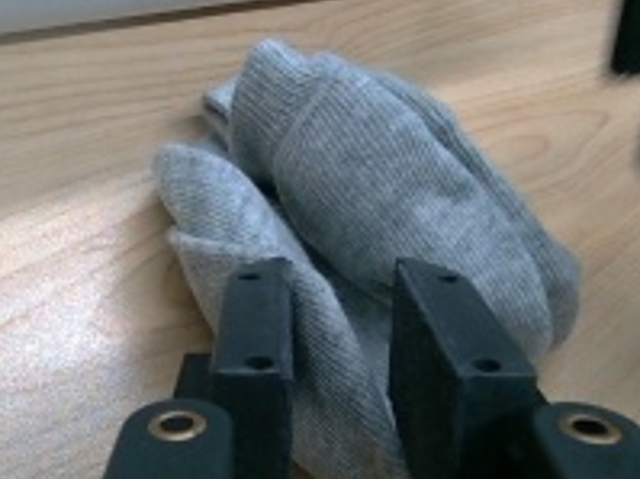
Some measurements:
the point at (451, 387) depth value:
7 cm
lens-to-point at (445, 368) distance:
8 cm
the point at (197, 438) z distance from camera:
6 cm
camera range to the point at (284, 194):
13 cm
